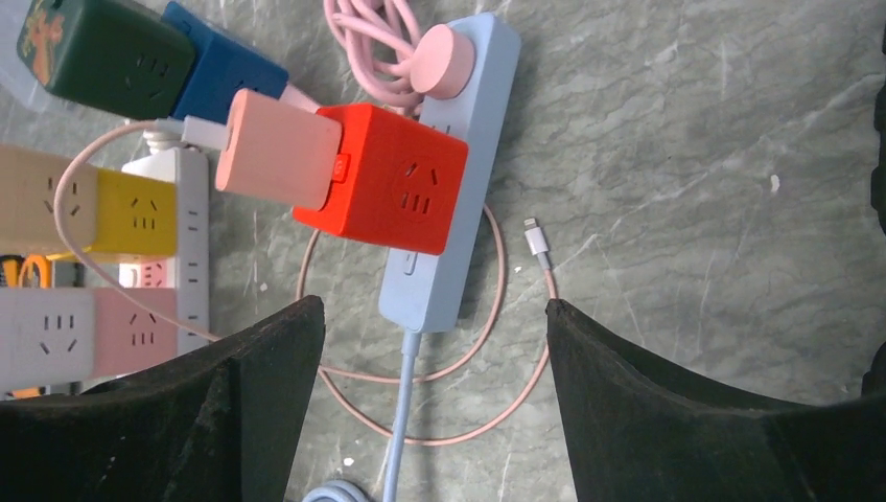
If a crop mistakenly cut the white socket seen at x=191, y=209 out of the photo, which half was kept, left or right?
right
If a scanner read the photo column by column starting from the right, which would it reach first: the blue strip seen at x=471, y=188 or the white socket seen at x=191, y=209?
the blue strip
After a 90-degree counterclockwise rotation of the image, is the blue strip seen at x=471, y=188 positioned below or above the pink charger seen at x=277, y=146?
above
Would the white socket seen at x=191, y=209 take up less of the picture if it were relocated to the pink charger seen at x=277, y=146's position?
no
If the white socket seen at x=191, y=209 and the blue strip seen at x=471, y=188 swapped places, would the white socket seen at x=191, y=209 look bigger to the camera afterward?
yes
